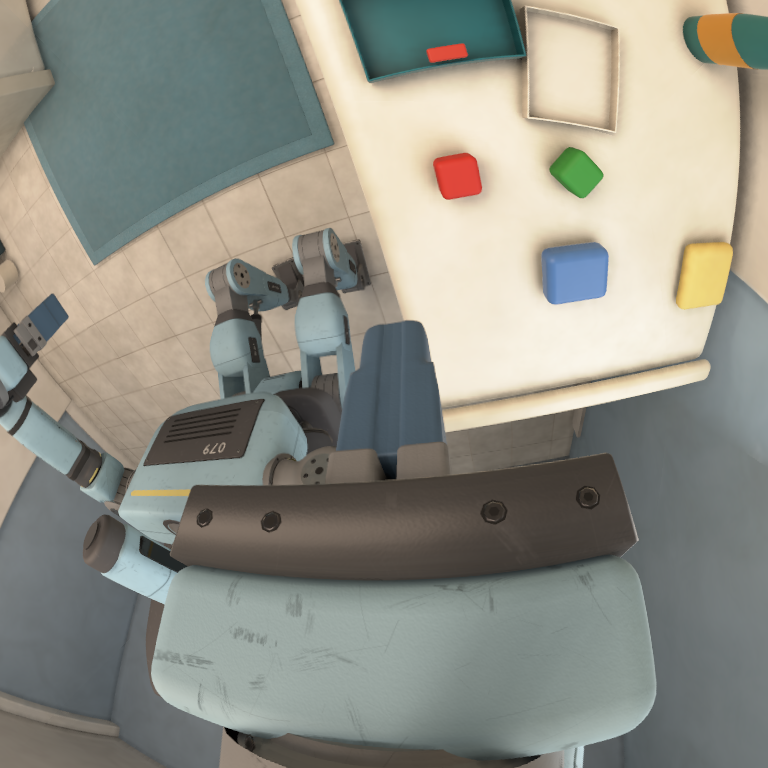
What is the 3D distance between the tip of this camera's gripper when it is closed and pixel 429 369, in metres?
0.034

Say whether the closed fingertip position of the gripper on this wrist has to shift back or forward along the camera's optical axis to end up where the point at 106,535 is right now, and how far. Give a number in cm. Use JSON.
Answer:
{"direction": "forward", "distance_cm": 22.7}

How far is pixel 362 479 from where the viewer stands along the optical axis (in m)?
0.076

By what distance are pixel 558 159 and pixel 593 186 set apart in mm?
67

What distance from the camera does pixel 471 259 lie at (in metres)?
0.575

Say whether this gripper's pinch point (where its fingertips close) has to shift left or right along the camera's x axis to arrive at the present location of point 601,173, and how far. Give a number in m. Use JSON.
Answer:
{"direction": "right", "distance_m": 0.312}

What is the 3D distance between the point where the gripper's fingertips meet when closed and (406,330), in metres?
0.021

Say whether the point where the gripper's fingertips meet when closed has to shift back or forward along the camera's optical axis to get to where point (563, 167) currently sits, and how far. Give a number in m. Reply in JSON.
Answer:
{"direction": "forward", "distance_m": 0.278}

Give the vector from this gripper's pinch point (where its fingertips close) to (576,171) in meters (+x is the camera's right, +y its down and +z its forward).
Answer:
(0.269, -0.297, 0.272)

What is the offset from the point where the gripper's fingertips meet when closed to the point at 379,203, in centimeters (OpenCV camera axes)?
(-1.4, -27.7, 38.8)

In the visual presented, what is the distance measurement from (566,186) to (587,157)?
59 mm

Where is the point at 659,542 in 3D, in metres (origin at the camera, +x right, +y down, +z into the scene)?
(1.136, 0.654, 1.079)

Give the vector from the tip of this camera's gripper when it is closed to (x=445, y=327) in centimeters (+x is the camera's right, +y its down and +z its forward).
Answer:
(11.0, -10.0, 54.4)

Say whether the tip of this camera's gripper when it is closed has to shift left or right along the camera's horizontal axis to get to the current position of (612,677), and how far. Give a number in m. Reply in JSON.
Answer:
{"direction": "right", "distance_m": 0.026}

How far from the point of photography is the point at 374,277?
1.605m

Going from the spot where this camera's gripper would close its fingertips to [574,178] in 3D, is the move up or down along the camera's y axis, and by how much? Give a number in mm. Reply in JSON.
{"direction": "up", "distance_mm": 289}

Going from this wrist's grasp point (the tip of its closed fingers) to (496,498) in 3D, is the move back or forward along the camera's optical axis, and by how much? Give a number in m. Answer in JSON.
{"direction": "back", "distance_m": 0.070}

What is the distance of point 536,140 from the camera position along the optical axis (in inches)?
16.65

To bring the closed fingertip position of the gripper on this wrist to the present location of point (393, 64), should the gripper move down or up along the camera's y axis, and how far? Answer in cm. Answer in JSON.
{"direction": "up", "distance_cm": 43.3}

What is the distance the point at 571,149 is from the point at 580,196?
7.5 cm
